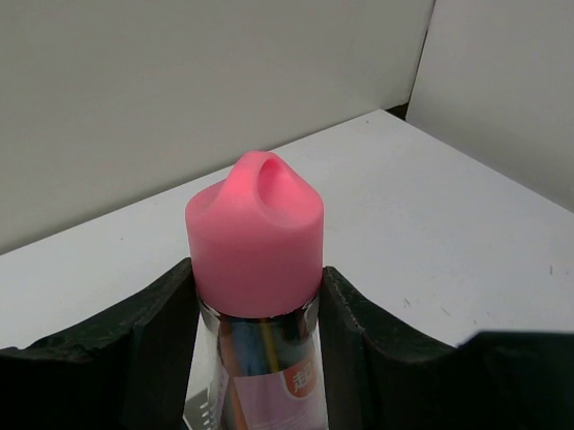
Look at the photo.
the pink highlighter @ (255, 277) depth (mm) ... 121
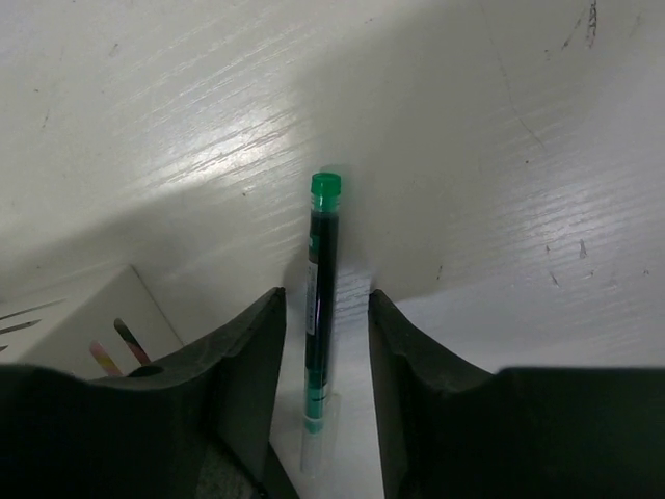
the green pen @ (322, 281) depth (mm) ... 140
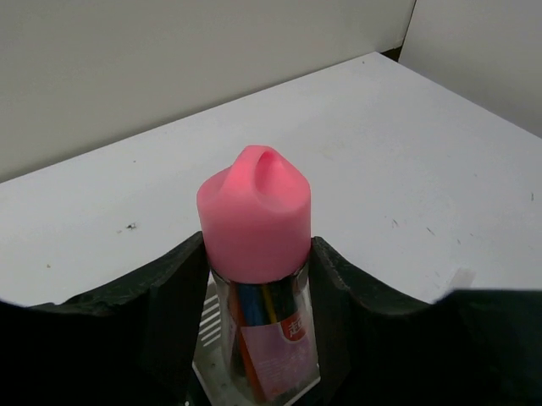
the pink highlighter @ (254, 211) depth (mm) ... 118
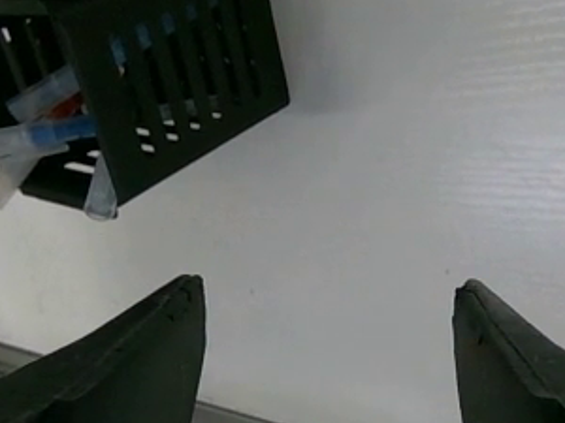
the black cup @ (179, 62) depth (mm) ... 299
